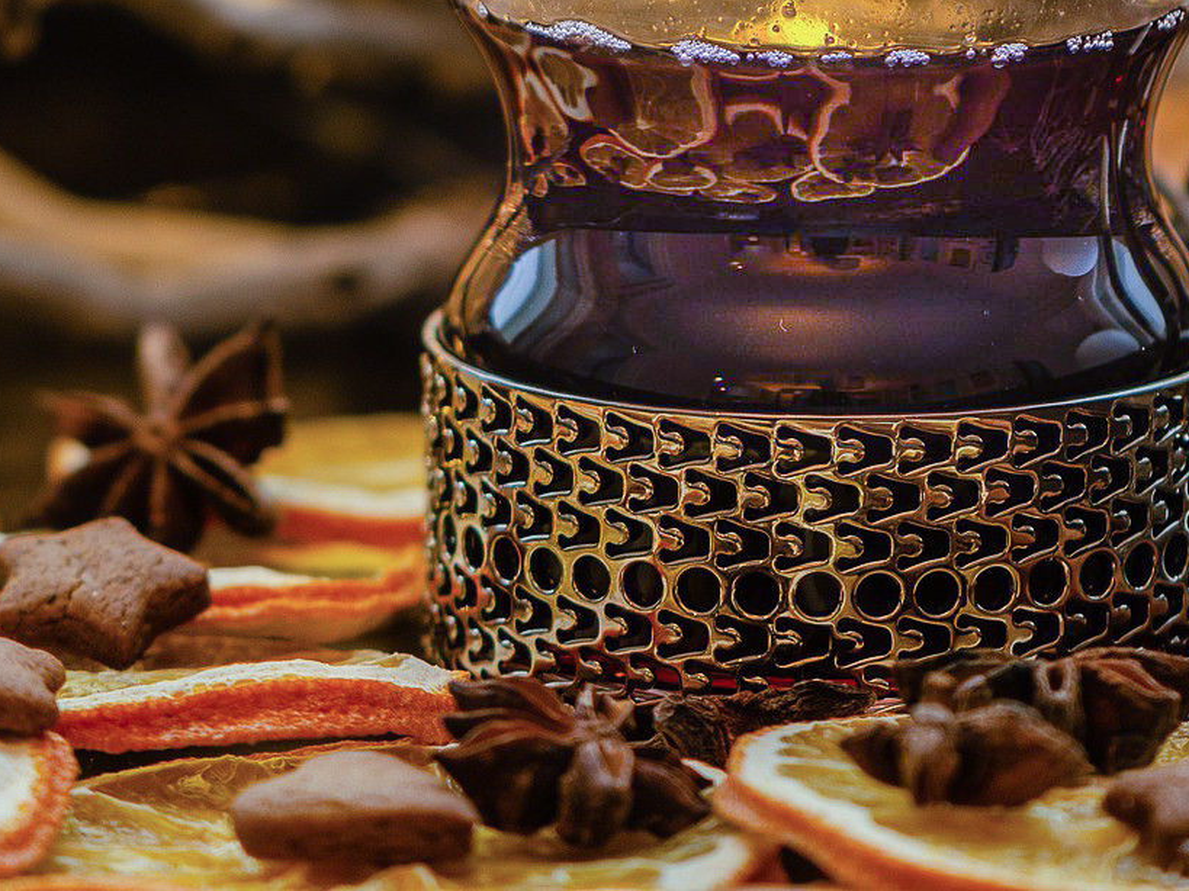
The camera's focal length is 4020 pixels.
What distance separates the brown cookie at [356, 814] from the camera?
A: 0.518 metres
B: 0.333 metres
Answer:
B
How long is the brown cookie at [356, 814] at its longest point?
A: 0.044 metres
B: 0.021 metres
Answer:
B
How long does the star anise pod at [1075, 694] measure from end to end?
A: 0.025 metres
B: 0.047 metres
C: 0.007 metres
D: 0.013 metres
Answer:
A
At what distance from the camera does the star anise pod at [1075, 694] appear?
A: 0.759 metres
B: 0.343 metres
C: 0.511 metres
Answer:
B
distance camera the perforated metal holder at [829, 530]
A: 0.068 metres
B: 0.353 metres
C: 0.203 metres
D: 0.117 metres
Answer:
B
